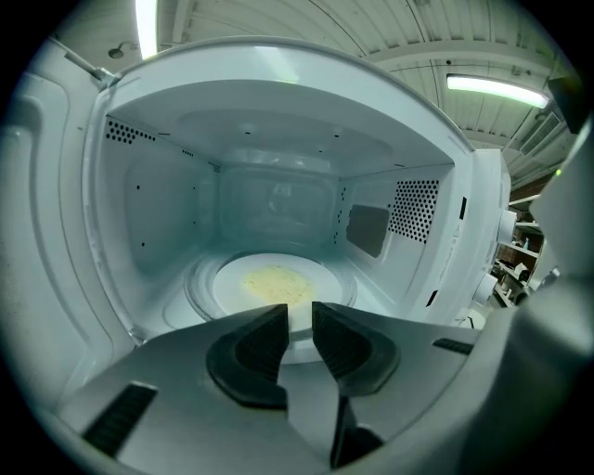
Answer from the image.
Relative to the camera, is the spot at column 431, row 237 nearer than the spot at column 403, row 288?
Yes.
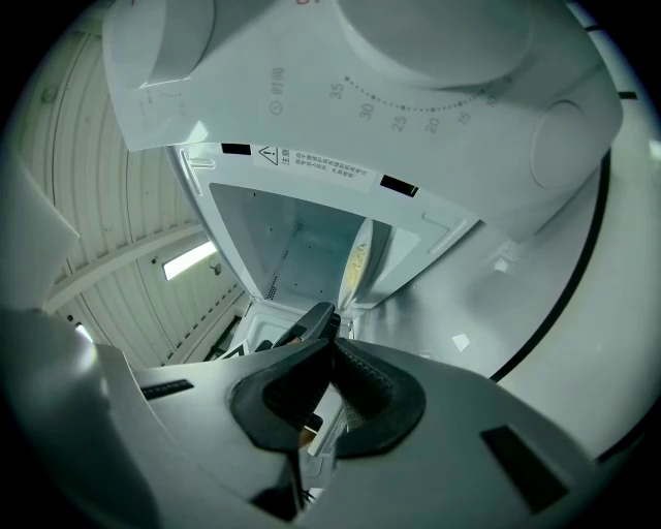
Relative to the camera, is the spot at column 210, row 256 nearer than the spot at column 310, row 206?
No.
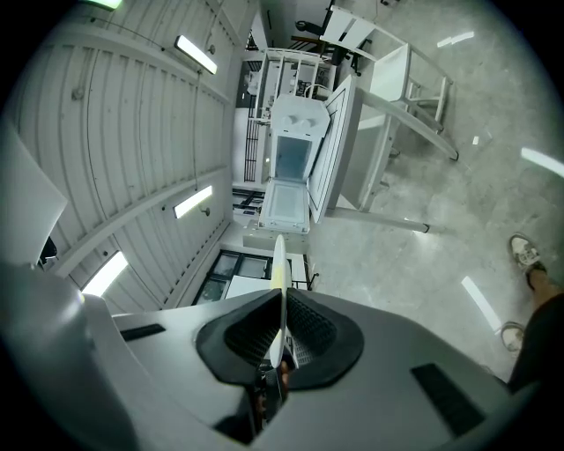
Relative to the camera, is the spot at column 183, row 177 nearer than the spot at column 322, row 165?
No.
